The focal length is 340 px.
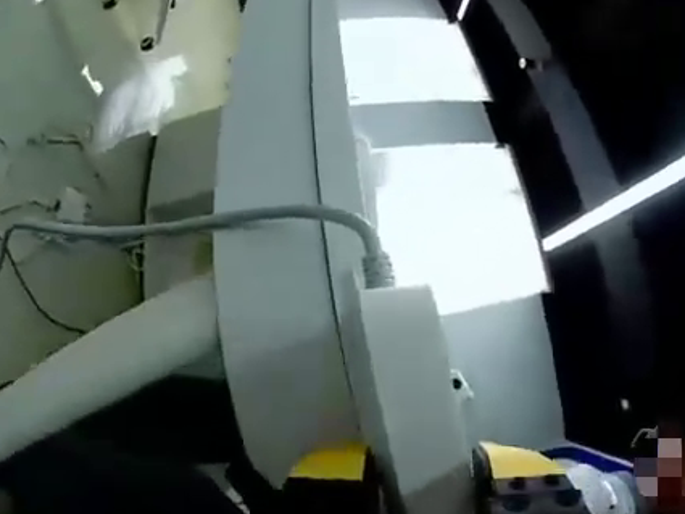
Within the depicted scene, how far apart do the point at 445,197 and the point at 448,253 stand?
0.584 metres

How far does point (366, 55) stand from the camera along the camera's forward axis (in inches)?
147.62

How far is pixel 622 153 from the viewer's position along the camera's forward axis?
178.0 cm

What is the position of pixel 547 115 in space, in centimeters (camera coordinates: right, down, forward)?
(185.6, -143.0, 261.1)

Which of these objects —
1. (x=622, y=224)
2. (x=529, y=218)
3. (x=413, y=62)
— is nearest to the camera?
(x=622, y=224)

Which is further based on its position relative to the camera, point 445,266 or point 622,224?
point 445,266

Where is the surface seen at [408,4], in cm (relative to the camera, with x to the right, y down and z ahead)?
(71.7, -389.2, 405.8)

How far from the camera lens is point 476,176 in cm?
327.4

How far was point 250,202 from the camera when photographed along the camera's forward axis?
15.8cm

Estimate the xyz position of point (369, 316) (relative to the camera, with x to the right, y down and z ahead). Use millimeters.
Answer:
(9, 19, 107)

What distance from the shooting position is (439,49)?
3.782 meters

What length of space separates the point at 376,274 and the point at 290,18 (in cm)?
23.8

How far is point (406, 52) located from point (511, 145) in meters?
1.833

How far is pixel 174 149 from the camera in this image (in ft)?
3.514

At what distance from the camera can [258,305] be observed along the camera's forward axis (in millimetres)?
144

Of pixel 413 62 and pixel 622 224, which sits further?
pixel 413 62

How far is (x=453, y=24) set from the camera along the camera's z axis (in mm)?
3930

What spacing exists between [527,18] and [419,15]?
201.4 centimetres

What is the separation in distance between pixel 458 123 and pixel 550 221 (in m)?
1.477

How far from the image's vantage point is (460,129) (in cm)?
338.2

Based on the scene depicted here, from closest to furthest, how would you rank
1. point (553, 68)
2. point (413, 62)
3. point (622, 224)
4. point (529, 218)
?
point (622, 224), point (553, 68), point (529, 218), point (413, 62)

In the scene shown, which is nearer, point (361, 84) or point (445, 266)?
point (445, 266)

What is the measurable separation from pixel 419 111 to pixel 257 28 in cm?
363.0
